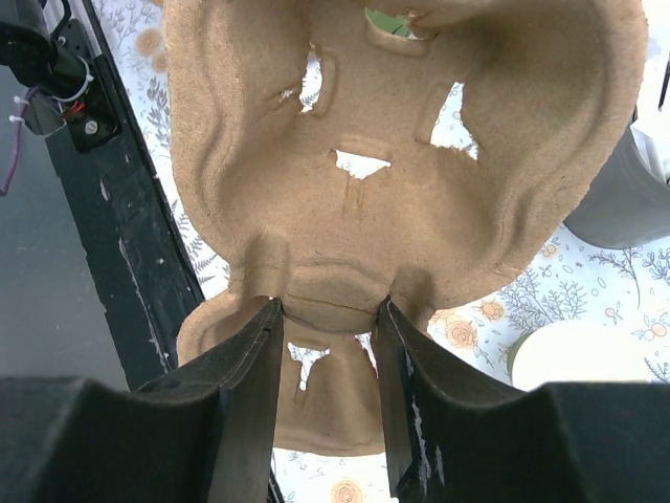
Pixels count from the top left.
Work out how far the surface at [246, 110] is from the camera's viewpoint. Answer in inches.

4 inches

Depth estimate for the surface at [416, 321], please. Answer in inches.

6 inches

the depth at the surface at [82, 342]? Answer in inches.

20 inches

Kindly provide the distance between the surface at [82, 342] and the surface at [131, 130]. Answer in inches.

11 inches

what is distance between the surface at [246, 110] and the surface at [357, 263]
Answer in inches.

2 inches

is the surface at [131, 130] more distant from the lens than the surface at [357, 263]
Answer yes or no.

yes

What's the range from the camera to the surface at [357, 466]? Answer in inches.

16 inches

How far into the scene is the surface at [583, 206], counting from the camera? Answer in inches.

14 inches

